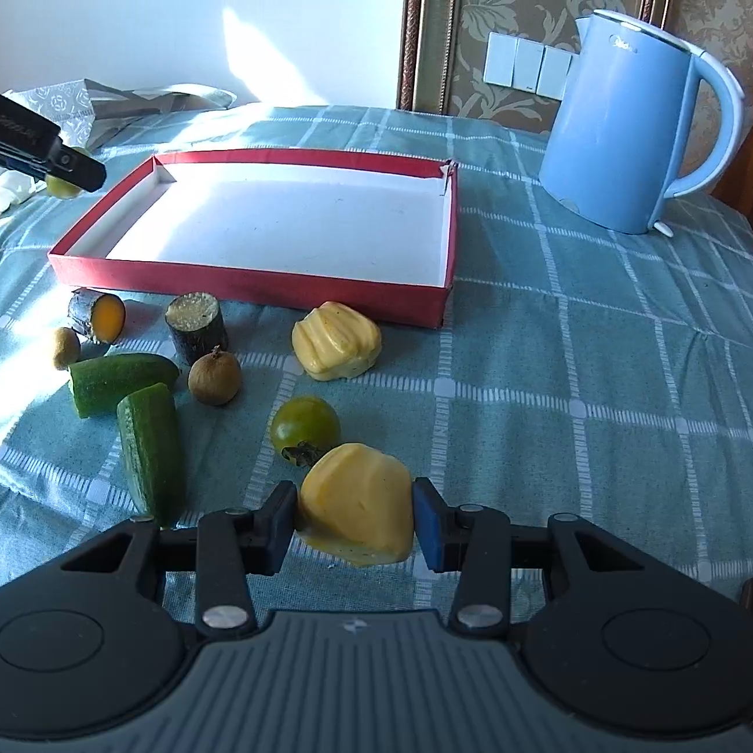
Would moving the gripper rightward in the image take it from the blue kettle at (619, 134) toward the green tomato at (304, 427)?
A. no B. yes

A. no

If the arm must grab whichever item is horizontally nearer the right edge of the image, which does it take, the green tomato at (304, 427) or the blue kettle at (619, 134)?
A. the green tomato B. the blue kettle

B. the blue kettle

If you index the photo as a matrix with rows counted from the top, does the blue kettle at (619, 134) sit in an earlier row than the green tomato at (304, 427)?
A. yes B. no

A. yes

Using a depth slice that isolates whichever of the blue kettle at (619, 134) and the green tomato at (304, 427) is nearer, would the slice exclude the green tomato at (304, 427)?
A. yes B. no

B. no

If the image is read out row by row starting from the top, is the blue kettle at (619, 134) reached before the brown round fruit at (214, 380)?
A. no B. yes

B. yes

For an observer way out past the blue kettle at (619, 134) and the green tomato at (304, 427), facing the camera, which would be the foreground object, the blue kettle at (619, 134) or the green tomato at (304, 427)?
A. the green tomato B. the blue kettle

B. the blue kettle

